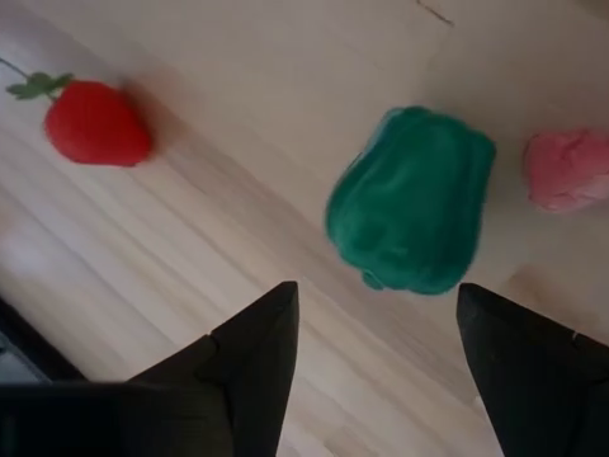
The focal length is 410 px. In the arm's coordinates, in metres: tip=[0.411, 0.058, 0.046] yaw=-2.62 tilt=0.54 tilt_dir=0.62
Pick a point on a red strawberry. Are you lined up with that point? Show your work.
Red strawberry: at (98, 123)
Where the gripper would land: (391, 297)
Offset right in the image ≈ -0.150 m
Offset up in the image ≈ 0.036 m
Image right, in the arm's axes = (cos(yaw), sin(yaw)) = (cos(-2.62), sin(-2.62)) = (-0.867, -0.498)
Image up, in the arm's axes = (-sin(yaw), cos(yaw)) = (0.498, -0.867)
Move = offset right · image right + offset up · image up = -0.150 · (-0.867, -0.498) + 0.036 · (0.498, -0.867) = (0.148, 0.043) m
Goal = tip + move = (0.411, 0.058) + (0.148, 0.043) = (0.559, 0.101) m
Distance to move = √(0.148² + 0.043²) = 0.154 m
Lined up (within 0.02 m)? 0.154 ≥ 0.02, so no
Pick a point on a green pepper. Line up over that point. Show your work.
Green pepper: at (414, 197)
Where the gripper would land: (391, 297)
Offset right in the image ≈ 0.003 m
Offset up in the image ≈ 0.029 m
Image right, in the arm's axes = (cos(yaw), sin(yaw)) = (cos(-2.62), sin(-2.62)) = (-0.867, -0.498)
Image up, in the arm's axes = (-sin(yaw), cos(yaw)) = (0.498, -0.867)
Move = offset right · image right + offset up · image up = 0.003 · (-0.867, -0.498) + 0.029 · (0.498, -0.867) = (0.012, -0.027) m
Goal = tip + move = (0.411, 0.058) + (0.012, -0.027) = (0.423, 0.031) m
Distance to move = √(0.012² + (-0.027)²) = 0.030 m
Lined up to begin with (within 0.02 m)? 0.030 ≥ 0.02, so no
